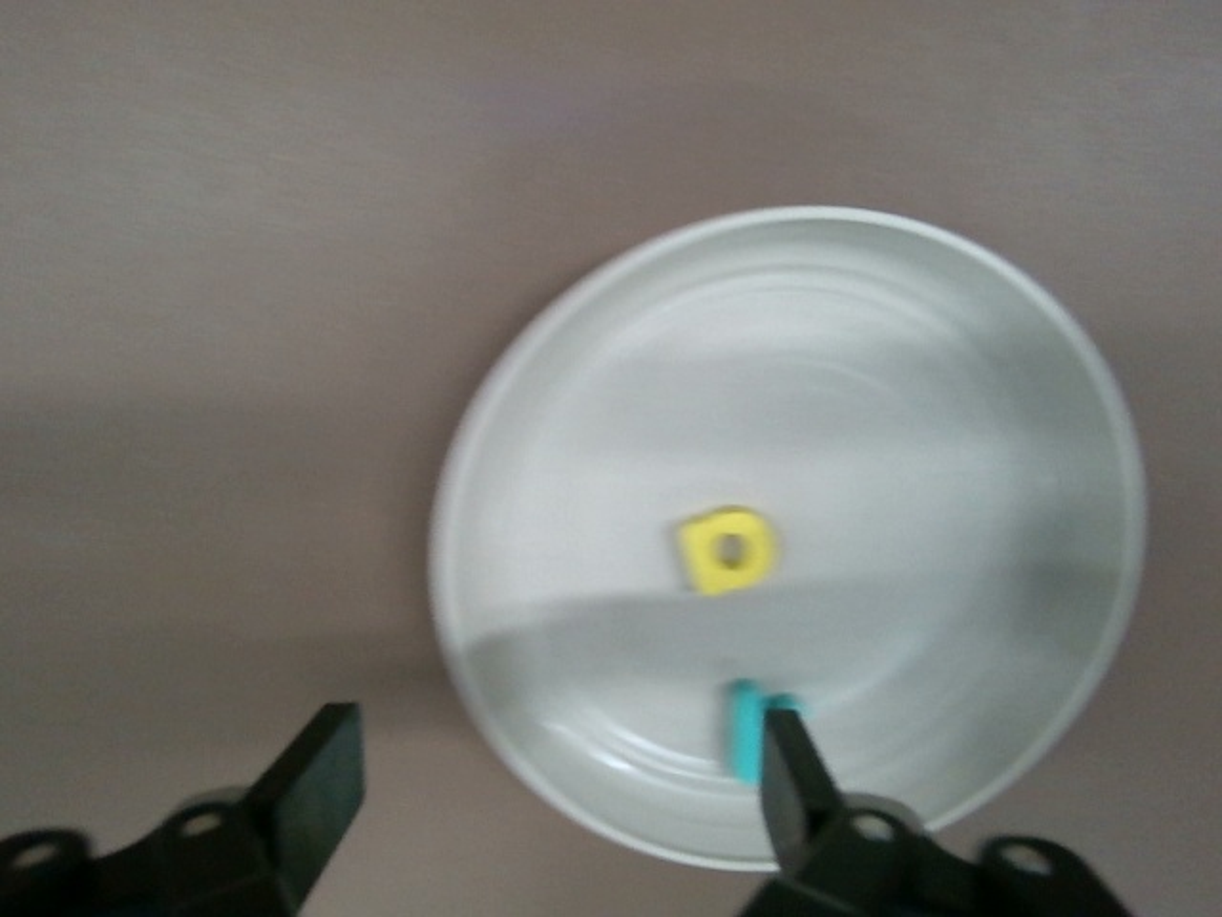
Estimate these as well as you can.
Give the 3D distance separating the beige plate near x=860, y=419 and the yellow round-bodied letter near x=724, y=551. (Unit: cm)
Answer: Approximately 5.6 centimetres
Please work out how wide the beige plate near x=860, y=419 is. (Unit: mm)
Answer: Approximately 200 millimetres
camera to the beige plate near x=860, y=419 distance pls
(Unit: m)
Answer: Approximately 0.217 metres
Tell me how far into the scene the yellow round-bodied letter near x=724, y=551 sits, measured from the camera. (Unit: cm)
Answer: Approximately 22.4 centimetres
